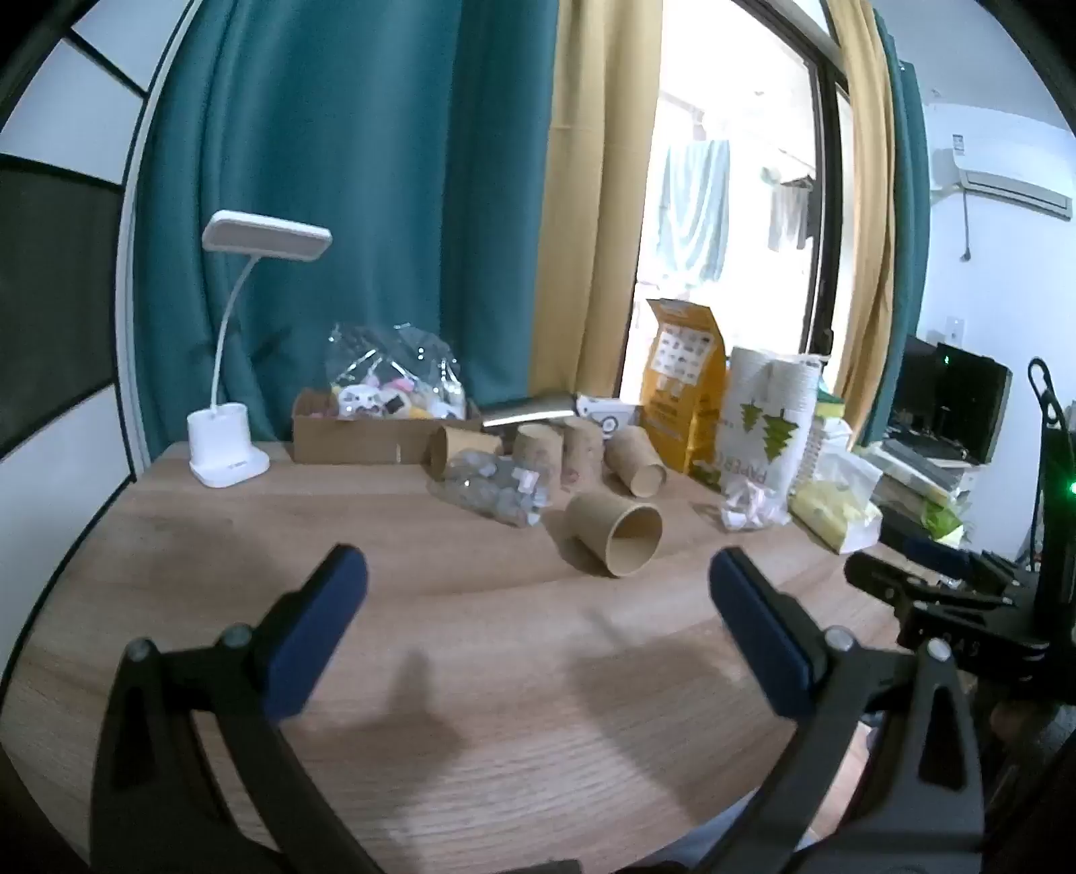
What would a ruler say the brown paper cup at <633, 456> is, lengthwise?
10.2 centimeters
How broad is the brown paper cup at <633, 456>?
6.1 centimeters
